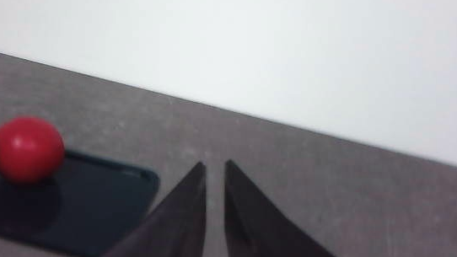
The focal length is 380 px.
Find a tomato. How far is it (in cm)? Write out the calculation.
Pixel: (27, 145)
Endpoints: (13, 120), (41, 178)
Size in pixels = sqrt((41 - 13)**2 + (178 - 120)**2) = 64 px
Actual size ~ 7.5 cm
Distance from the camera = focal length * actual size / size in pixels = 380 * 7.5 / 64 = 44.5 cm
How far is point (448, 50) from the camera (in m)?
0.687
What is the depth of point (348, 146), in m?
0.744
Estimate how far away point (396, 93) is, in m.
0.729
